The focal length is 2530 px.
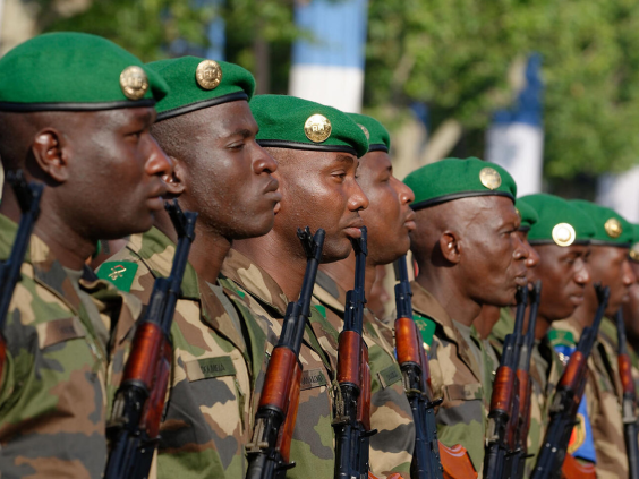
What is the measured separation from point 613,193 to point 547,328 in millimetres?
41153

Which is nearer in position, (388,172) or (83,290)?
(83,290)

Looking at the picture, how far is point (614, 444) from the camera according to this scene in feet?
45.4

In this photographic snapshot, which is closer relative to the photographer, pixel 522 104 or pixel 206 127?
pixel 206 127

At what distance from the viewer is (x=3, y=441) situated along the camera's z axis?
5.29m

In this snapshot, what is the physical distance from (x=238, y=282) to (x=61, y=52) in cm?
232

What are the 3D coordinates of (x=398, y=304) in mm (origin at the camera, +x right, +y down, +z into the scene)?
(307, 252, 9868)

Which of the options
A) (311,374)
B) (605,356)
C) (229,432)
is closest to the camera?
(229,432)

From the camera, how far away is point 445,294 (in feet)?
37.4

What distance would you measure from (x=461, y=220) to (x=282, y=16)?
53.3 ft

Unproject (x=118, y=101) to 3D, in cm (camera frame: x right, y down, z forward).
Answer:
(-48, -33, 599)

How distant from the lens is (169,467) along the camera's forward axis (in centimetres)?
647

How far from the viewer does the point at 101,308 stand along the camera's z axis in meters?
6.15

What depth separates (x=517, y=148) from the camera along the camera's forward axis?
40.6 meters

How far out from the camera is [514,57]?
36.1 m

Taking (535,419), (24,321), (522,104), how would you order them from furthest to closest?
1. (522,104)
2. (535,419)
3. (24,321)

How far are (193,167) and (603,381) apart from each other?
699 centimetres

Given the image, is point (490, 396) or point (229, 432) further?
point (490, 396)

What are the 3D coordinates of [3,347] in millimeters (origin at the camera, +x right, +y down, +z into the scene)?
(-631, 215, 5057)

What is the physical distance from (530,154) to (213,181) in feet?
110

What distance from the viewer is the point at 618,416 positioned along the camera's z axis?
14051 mm

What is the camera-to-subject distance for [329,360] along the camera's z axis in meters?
8.42

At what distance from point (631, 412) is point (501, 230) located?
2963 mm
